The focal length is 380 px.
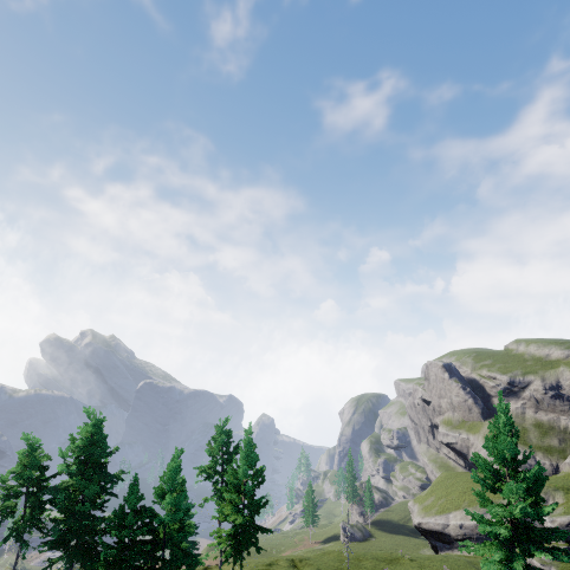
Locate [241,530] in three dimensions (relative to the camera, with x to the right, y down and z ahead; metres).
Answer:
(-3.32, 18.64, 26.44)

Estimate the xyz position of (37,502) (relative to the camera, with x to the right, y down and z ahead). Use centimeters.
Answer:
(-1640, 1449, 2235)

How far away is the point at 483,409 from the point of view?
227 ft

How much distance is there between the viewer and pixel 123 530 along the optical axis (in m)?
21.2

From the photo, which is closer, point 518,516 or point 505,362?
point 518,516

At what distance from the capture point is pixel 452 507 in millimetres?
49565

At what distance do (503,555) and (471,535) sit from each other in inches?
1313

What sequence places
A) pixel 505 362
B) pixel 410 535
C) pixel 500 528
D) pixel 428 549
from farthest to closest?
1. pixel 505 362
2. pixel 410 535
3. pixel 428 549
4. pixel 500 528

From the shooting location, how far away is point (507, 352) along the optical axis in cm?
8070

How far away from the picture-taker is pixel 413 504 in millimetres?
56135

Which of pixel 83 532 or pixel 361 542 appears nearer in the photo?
pixel 83 532

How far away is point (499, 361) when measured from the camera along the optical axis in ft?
252

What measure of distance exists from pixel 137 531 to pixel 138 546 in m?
0.89

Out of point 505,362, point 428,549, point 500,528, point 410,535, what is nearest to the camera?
point 500,528

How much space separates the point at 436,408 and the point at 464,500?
30.1 m

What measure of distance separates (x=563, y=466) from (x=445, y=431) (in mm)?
21028

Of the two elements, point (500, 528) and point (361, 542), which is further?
point (361, 542)

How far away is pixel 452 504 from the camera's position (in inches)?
1974

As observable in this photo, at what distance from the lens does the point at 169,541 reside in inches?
836

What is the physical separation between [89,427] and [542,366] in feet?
246

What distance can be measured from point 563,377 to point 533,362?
7588mm

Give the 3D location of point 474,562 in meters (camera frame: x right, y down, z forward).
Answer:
(19.99, 29.89, 39.18)

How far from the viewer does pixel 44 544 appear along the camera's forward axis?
2155 centimetres
